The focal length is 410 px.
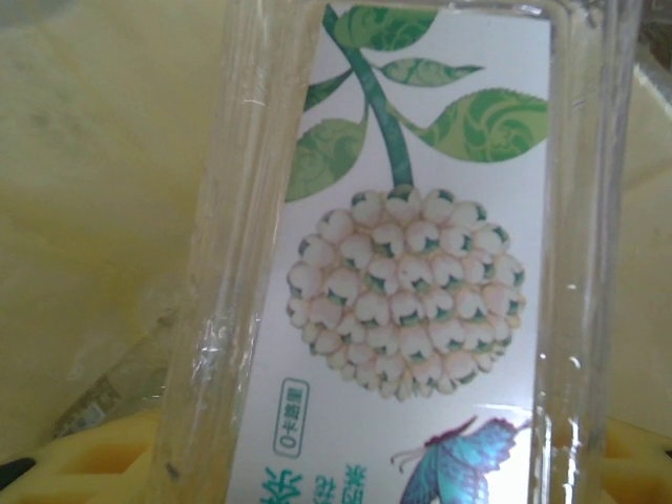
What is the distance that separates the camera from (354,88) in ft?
0.23

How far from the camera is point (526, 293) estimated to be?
61mm

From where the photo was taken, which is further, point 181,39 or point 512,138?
point 181,39

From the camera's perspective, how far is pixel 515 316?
6.1 cm

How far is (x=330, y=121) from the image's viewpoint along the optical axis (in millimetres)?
68

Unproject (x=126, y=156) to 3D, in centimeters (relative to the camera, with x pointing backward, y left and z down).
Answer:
(-17.3, 9.0, -4.0)

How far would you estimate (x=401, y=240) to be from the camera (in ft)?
0.21

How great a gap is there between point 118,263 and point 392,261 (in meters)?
0.22

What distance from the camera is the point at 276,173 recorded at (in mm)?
68

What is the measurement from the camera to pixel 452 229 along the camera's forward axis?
0.212 feet

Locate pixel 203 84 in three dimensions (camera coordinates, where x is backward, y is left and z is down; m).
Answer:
(-0.151, 0.050, -0.062)

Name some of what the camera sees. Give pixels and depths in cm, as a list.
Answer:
- flower-and-butterfly label [420,263]: 6.4 cm

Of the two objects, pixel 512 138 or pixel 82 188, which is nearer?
pixel 512 138

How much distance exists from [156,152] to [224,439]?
0.495 ft

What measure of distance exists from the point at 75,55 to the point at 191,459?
4.97 inches

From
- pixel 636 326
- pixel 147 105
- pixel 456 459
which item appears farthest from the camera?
pixel 147 105

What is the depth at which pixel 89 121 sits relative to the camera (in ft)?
0.49

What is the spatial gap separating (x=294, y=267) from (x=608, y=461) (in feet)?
0.18
